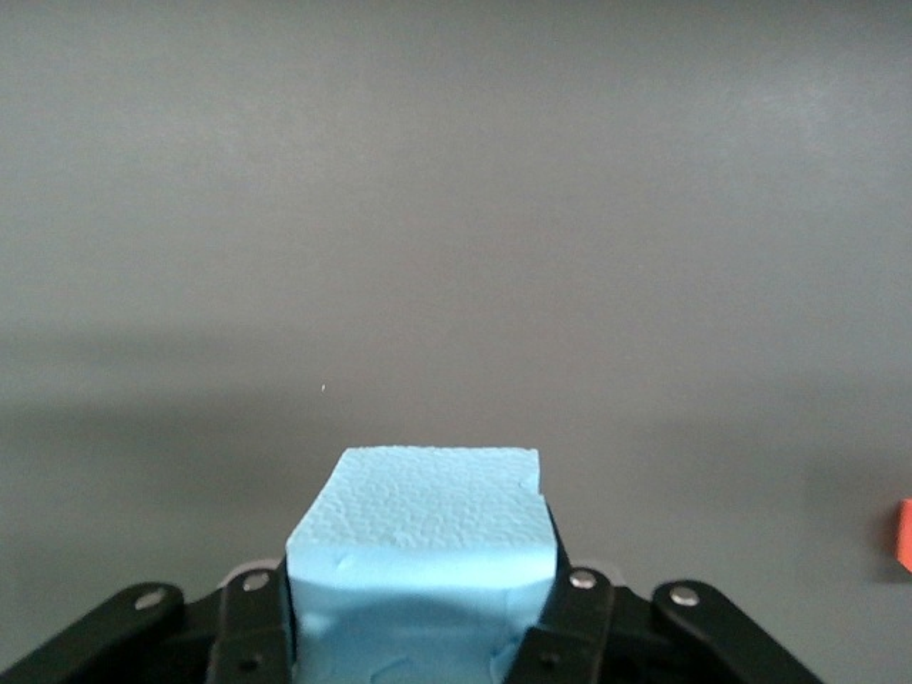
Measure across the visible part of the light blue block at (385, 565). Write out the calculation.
Actual size ≈ 5.4 cm
Opposite edges: (288, 565), (555, 565)
Size in the image = 555 − 288 = 267 px
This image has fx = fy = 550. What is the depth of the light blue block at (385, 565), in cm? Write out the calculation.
Distance from the camera = focal length × actual size / size in the image = 550 × 5.4 / 267 = 11.1 cm
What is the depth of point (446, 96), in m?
0.46
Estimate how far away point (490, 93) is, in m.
0.46
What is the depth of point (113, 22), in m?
0.47
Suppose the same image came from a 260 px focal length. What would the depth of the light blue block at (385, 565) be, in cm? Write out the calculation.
Distance from the camera = focal length × actual size / size in the image = 260 × 5.4 / 267 = 5.3 cm
